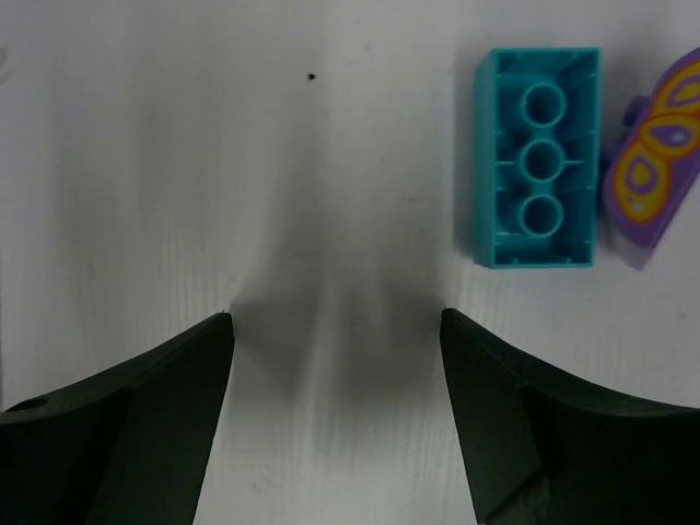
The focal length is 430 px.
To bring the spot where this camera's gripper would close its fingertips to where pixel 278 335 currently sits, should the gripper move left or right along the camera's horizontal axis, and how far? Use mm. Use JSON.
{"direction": "left", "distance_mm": 21}

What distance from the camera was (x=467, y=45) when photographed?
142 millimetres

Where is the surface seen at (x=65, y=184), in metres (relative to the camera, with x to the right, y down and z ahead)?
(-0.098, -0.028, 0.145)

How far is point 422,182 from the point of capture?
0.481 ft

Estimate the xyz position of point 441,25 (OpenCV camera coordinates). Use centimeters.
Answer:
(2.9, -7.9, 14.1)

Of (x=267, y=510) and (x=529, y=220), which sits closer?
(x=529, y=220)

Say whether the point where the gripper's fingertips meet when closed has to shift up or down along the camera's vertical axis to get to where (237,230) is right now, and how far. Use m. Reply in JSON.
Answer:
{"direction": "up", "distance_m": 0.031}

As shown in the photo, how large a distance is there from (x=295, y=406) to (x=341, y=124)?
100mm

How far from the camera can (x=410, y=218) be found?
0.485ft

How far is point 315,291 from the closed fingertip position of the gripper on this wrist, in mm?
13

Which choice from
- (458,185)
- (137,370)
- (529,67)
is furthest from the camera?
(458,185)

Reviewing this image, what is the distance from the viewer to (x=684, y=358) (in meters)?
0.154

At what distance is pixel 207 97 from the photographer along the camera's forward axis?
143 millimetres

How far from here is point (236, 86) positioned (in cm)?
14.3

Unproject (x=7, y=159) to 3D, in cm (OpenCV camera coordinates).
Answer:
(-11.7, -3.6, 14.4)

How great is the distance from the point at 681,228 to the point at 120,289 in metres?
0.197

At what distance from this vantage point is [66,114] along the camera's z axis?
0.469ft

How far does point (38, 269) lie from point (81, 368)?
37mm

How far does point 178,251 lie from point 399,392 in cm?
9.2

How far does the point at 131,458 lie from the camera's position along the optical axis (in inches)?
3.19

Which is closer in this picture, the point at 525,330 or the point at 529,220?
the point at 529,220

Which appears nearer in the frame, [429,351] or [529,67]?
[529,67]

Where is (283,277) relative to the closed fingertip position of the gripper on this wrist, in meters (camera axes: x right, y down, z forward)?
(-0.018, -0.015, 0.001)

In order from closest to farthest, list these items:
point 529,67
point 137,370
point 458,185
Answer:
point 137,370 < point 529,67 < point 458,185

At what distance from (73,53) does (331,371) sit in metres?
0.137

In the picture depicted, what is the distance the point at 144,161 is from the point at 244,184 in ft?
0.113

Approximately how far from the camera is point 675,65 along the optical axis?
0.387 feet
